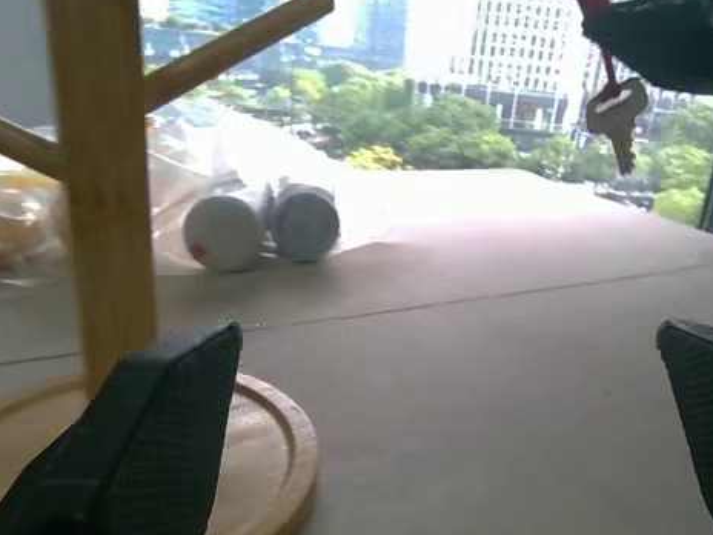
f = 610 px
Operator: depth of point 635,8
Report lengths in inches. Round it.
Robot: 7 inches
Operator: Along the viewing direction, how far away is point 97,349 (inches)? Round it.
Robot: 7 inches
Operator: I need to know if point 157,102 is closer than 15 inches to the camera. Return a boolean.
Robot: true
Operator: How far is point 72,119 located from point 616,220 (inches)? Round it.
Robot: 24 inches
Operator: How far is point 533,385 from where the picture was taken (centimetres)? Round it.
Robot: 29 centimetres
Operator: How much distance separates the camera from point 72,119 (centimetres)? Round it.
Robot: 16 centimetres
